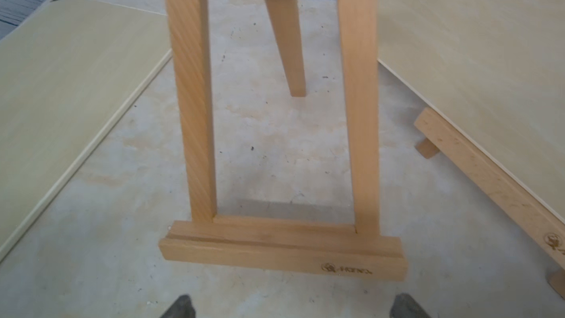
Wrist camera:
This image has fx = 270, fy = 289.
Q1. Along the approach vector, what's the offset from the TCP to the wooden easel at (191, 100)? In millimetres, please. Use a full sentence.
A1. Ignoring sideways offset, the wooden easel at (191, 100) is ahead of the fingertips along the approach axis by 97 mm.

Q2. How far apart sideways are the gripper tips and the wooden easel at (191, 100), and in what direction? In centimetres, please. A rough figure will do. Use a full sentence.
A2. Lining my fingers up with the wooden easel at (191, 100) takes a sideways move of 7 cm to the left.

